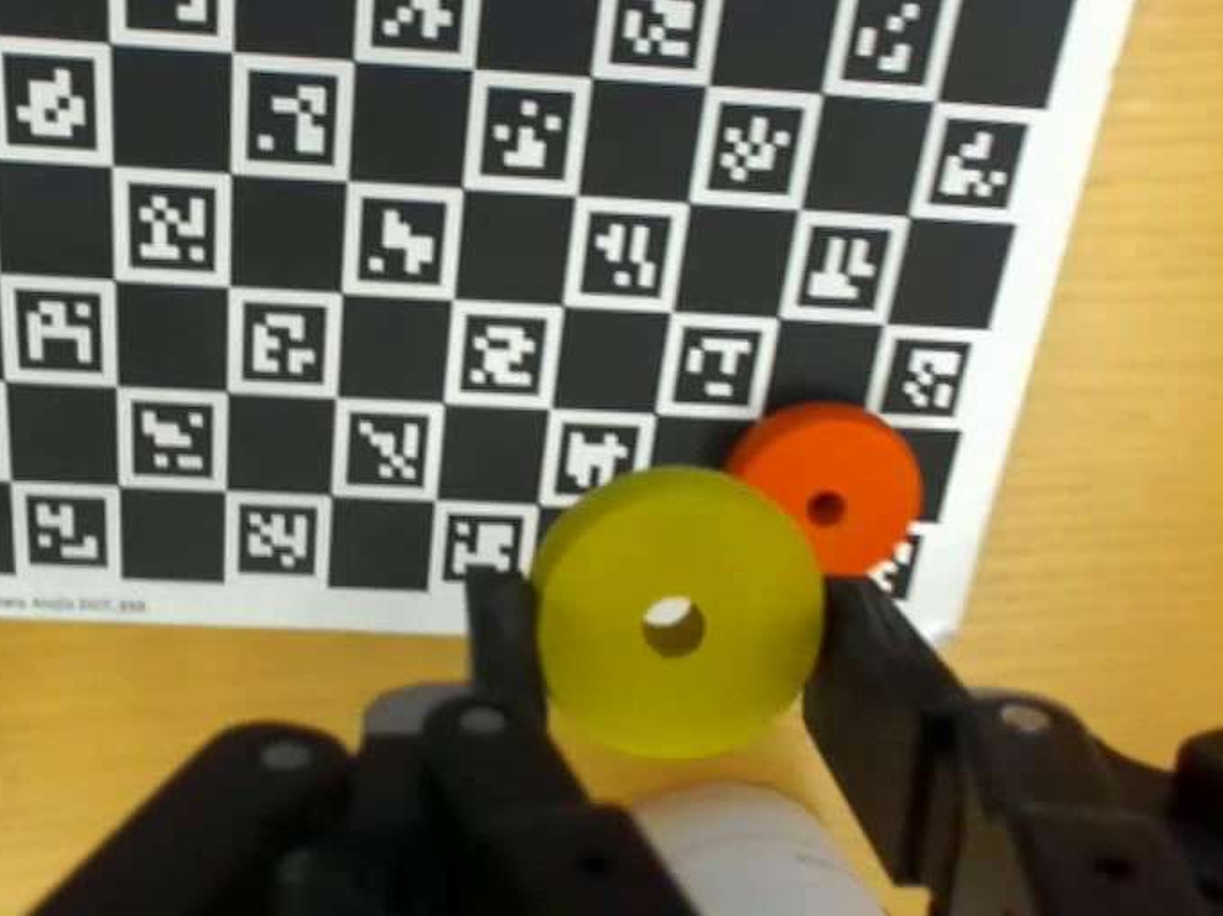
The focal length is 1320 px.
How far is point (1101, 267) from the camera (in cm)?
25.4
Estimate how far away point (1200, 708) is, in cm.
29.0
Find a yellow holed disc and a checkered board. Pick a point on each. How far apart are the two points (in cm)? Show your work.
Yellow holed disc: at (675, 576), depth ≈ 16.5 cm
Checkered board: at (61, 223), depth ≈ 22.7 cm
Difference in the image plane ≈ 11.0 cm
Depth difference = 22.7 - 16.5 = 6.2 cm
Straight-line distance = sqrt(difference in the image plane^2 + depth difference^2) = sqrt(11.0^2 + 6.2^2) = 12.6 cm
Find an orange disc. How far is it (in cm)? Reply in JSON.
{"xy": [827, 459], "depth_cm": 24.3}
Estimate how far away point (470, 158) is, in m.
0.23
